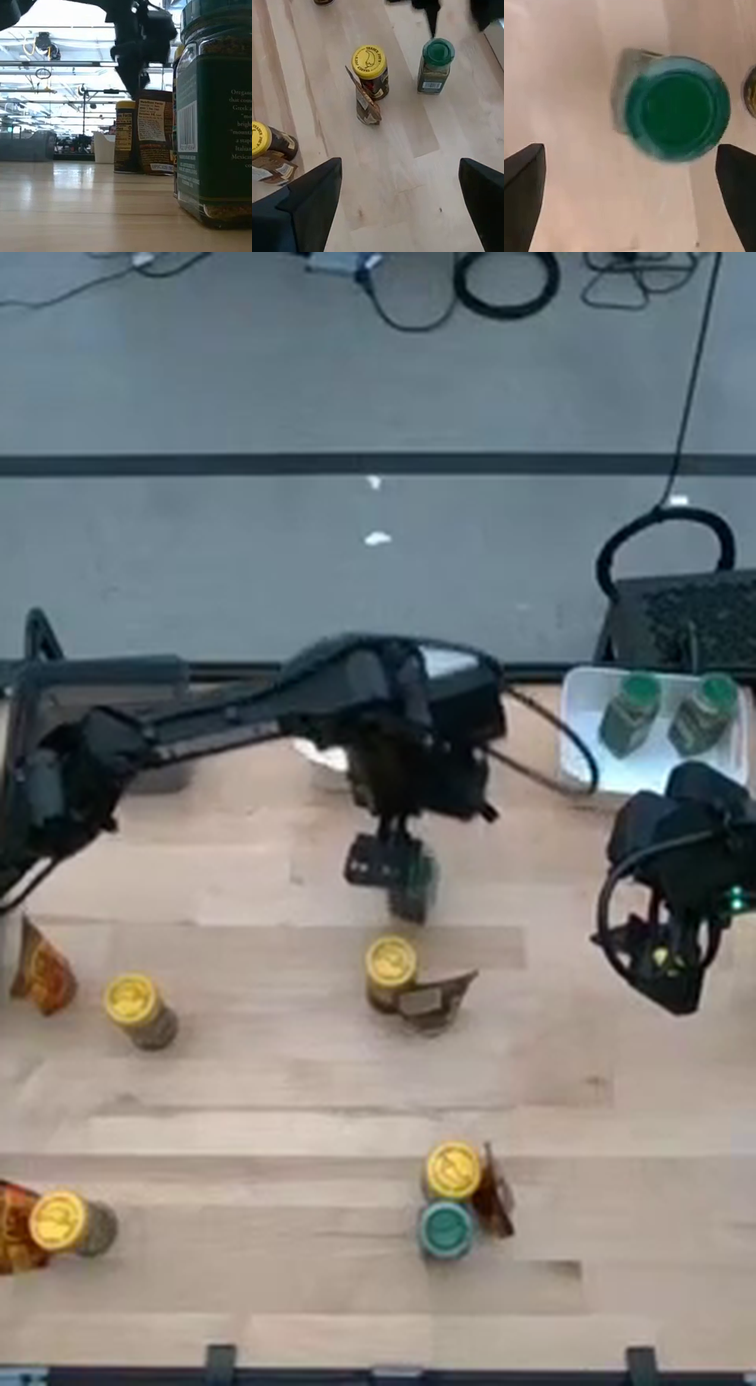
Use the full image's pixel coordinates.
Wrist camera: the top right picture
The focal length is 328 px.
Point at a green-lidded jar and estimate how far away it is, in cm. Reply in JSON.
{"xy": [674, 109], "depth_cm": 13.0}
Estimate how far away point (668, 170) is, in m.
0.251
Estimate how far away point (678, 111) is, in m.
0.130
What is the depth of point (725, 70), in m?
0.238
